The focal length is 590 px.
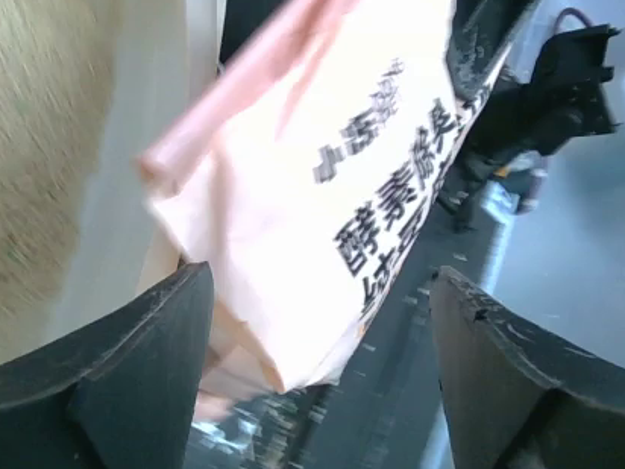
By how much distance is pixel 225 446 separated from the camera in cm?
38.6

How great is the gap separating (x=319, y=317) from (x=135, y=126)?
0.213m

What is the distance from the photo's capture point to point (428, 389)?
0.496 metres

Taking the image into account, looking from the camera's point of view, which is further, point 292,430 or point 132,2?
point 292,430

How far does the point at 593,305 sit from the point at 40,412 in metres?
0.706

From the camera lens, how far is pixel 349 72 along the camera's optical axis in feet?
0.644

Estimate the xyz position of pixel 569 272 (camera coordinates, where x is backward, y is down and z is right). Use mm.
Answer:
(-653, 42, 286)

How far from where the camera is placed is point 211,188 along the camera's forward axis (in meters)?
0.165

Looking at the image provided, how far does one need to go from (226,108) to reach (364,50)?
66 mm

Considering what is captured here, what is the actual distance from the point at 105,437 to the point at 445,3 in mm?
214

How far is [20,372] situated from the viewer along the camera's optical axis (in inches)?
3.14

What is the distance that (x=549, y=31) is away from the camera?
2.322ft

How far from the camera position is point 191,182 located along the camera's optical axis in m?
0.159

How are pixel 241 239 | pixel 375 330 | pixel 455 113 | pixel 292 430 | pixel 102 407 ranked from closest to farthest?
pixel 102 407, pixel 241 239, pixel 455 113, pixel 292 430, pixel 375 330

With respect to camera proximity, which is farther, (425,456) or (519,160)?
(519,160)

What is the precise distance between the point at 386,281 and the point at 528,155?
44.6cm

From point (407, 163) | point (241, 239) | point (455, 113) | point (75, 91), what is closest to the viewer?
point (241, 239)

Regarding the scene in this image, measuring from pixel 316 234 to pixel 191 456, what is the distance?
0.760 feet

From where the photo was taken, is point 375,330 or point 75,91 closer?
point 75,91

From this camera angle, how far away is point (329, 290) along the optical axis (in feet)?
0.688

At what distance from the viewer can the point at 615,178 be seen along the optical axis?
75.1 centimetres

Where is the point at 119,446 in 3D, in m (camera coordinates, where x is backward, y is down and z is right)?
(-0.090, 0.031, -0.029)

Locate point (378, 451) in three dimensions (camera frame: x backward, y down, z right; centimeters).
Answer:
(-45.6, 16.4, 5.0)
